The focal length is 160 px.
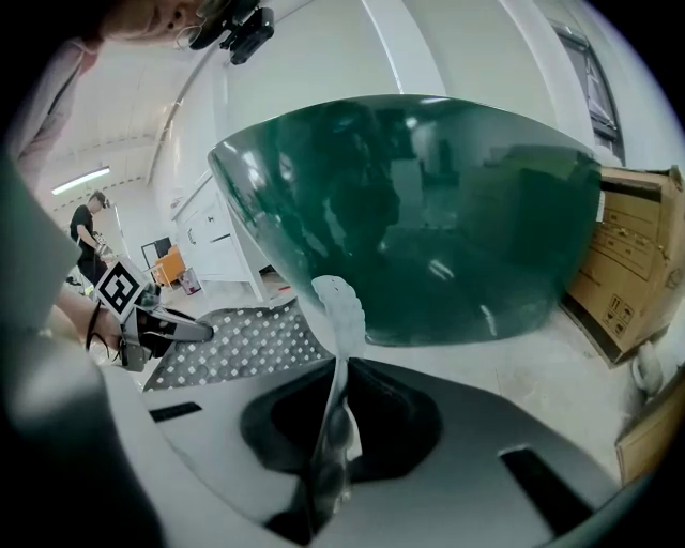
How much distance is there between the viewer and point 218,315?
0.774ft

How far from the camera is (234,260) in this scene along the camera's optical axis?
0.818 metres

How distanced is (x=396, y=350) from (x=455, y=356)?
0.171 m

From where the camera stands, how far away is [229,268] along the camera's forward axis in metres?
0.882

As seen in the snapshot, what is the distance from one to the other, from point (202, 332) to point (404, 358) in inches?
18.76

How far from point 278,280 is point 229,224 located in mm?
593

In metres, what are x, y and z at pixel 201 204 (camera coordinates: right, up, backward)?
(-0.840, 0.441, -0.727)

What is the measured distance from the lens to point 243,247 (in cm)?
75.5

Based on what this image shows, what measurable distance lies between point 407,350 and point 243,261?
859 millimetres

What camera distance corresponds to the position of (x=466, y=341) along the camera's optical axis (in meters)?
0.386

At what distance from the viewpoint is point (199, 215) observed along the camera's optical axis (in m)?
0.783

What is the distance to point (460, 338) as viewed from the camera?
376 millimetres

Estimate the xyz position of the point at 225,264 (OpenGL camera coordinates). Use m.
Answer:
(-0.746, 0.091, -0.888)

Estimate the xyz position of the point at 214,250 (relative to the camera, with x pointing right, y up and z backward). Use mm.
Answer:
(-833, 183, -877)

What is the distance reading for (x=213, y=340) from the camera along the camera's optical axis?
0.219 meters

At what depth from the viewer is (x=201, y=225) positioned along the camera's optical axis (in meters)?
0.816
